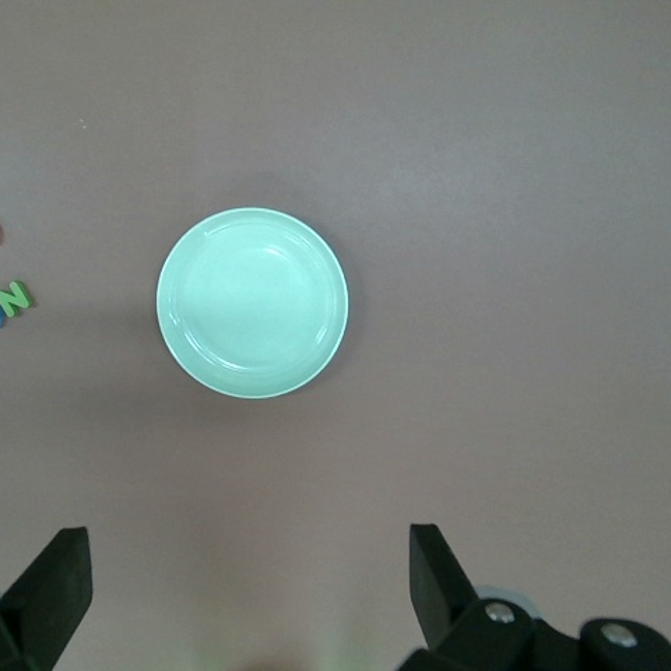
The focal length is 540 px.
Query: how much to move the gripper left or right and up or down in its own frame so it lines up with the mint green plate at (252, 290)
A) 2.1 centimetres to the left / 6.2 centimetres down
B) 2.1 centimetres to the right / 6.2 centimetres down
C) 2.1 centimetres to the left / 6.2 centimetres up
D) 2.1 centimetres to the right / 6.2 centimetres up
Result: C)
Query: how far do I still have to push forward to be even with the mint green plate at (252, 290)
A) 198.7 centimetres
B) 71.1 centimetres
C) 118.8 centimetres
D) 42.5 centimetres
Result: D)
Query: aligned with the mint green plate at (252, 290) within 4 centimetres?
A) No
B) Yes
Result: A)
